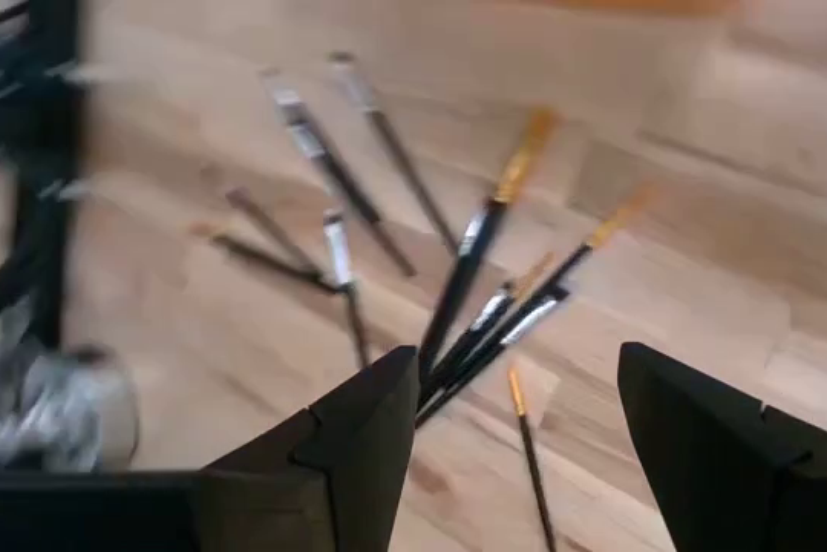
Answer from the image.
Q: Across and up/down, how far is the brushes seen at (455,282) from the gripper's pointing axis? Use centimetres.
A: Move 2.6 cm to the left and 5.2 cm down.
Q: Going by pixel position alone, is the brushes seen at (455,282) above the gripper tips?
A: Yes.
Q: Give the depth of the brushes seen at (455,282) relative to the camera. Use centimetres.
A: Its depth is about 29.5 cm.
